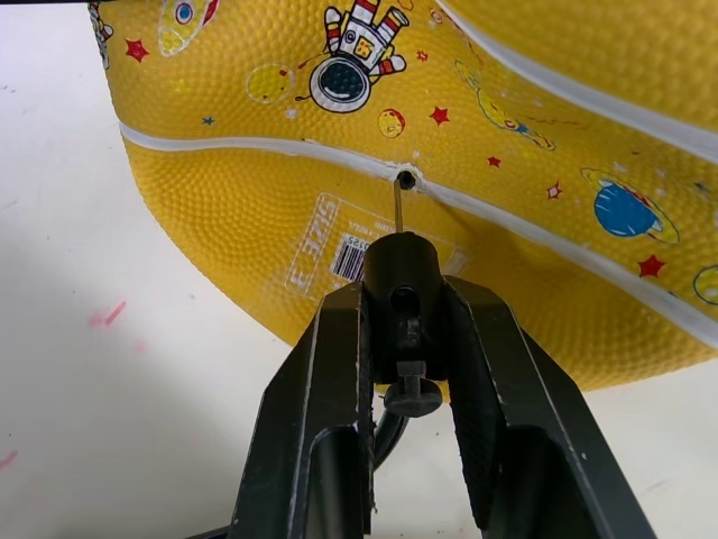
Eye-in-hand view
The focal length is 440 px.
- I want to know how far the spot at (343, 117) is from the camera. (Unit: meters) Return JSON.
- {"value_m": 0.12}
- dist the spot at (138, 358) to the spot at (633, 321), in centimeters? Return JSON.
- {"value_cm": 20}
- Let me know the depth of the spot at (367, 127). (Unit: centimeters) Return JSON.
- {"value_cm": 12}
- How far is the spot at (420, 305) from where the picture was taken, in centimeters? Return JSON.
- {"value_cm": 9}
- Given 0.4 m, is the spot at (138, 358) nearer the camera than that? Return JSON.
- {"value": true}
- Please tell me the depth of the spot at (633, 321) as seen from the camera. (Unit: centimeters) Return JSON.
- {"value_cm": 10}
